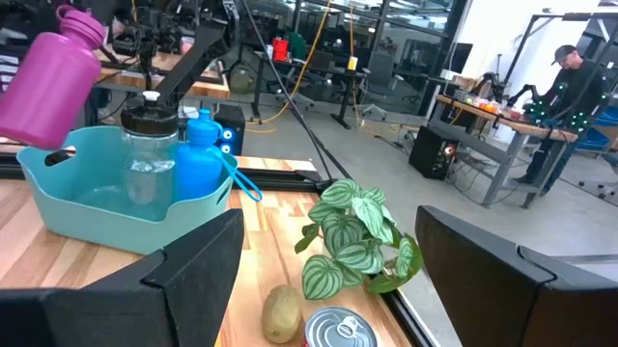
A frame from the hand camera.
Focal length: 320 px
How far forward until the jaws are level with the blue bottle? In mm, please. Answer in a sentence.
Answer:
The forward distance from the fingertips along the approach axis to the blue bottle is 349mm.
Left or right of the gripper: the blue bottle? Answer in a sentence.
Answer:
To line up with the blue bottle, the gripper must shift left.
